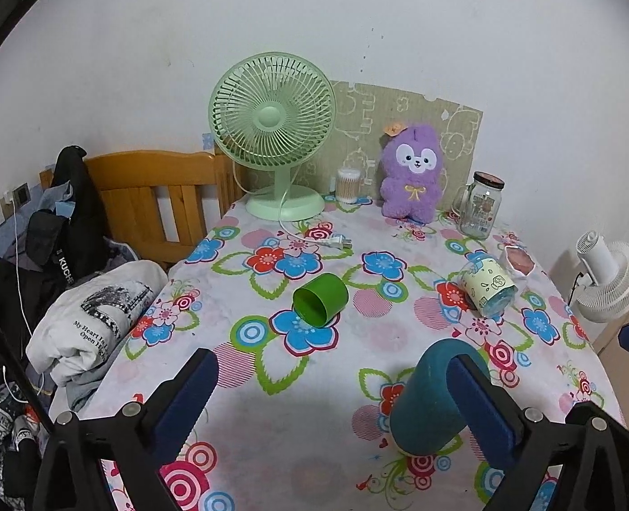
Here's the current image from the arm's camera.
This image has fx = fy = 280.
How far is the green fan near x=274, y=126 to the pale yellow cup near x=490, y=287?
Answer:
about 40.5 centimeters
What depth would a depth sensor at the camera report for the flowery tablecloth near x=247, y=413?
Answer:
about 22.7 centimeters
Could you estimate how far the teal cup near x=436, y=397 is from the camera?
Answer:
about 14.7 centimeters
